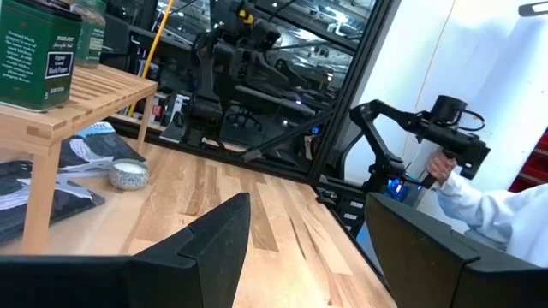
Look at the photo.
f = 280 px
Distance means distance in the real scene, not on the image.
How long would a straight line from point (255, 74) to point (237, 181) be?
26.2cm
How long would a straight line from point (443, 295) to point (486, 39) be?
275.5cm
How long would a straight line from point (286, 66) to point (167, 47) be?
64.7cm
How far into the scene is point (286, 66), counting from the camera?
60.1cm
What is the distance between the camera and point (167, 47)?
103.4cm
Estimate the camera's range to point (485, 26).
208.8cm
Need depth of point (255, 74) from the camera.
52.9cm
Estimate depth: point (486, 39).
211.2cm
